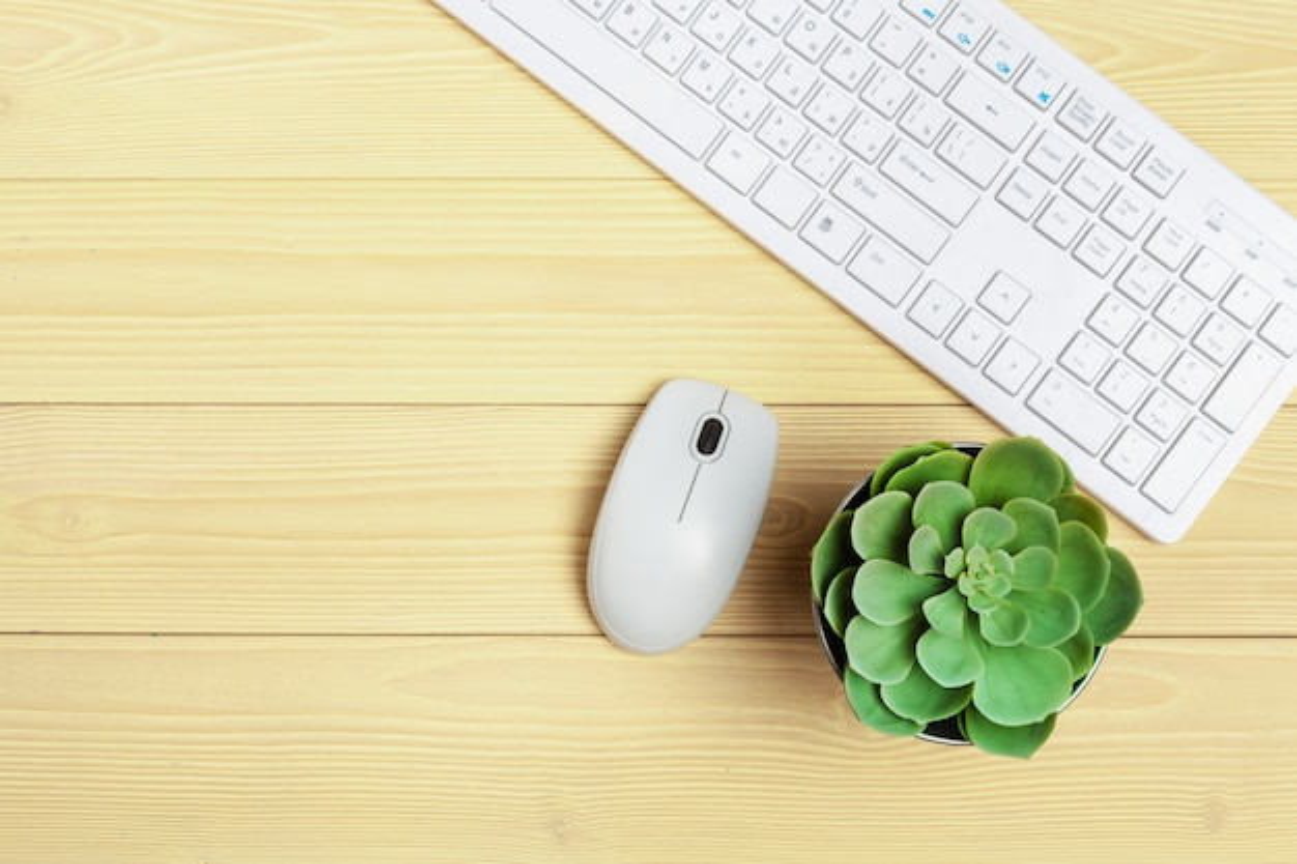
In the real world, the longest dimension of the white computer mouse near (680,514) is about 0.109 metres.
The true width of the green succulent plant near (972,591) is 0.112 metres.
The width of the white computer mouse near (680,514) is 0.061 metres.
The longest measurement of the enter key near (929,183) is around 0.039 metres.
The estimate for the length of the keyboard key near (891,214) is 0.049 metres.
